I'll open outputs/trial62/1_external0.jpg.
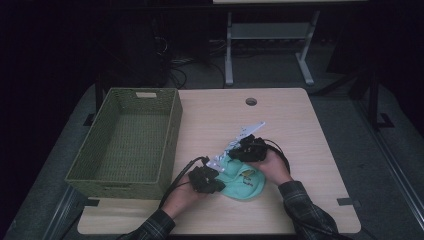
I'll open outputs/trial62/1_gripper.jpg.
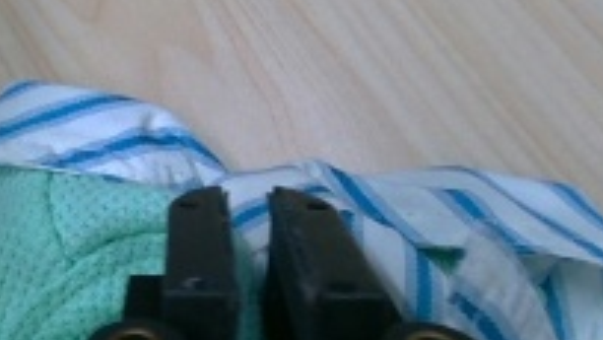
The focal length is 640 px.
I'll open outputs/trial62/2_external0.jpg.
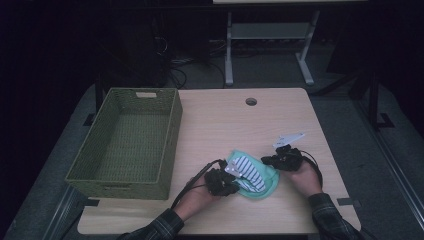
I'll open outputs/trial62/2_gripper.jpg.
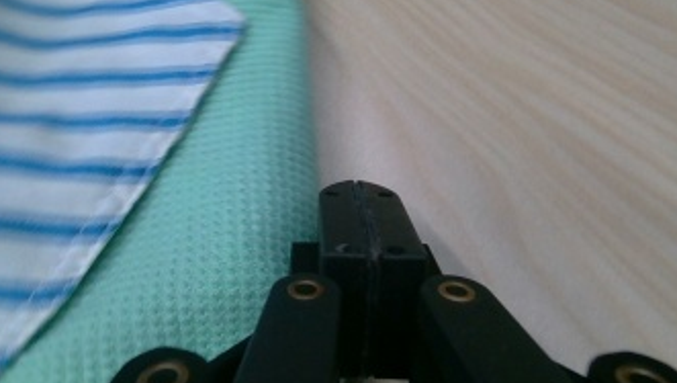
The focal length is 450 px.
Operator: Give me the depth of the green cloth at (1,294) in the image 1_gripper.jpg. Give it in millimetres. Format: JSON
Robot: {"answer_mm": 98}
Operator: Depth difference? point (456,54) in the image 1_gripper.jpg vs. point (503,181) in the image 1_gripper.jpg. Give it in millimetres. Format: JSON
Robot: {"answer_mm": 47}
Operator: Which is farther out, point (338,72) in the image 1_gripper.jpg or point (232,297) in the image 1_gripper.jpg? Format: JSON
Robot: {"answer": "point (338,72) in the image 1_gripper.jpg"}
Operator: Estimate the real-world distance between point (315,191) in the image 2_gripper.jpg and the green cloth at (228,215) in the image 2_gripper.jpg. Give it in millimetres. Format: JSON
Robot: {"answer_mm": 21}
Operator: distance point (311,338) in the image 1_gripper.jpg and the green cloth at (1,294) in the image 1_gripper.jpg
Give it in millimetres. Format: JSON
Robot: {"answer_mm": 55}
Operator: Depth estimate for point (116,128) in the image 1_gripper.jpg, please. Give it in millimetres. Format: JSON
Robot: {"answer_mm": 107}
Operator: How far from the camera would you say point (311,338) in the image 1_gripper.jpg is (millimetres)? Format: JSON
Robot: {"answer_mm": 74}
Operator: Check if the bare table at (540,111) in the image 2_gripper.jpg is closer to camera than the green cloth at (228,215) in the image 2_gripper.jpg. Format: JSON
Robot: {"answer": false}
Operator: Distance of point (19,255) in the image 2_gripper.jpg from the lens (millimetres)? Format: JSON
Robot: {"answer_mm": 97}
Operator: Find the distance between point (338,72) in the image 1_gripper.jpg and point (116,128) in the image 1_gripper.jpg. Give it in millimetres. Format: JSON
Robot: {"answer_mm": 85}
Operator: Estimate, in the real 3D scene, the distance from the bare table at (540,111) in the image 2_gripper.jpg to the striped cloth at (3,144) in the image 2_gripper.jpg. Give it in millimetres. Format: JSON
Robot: {"answer_mm": 165}
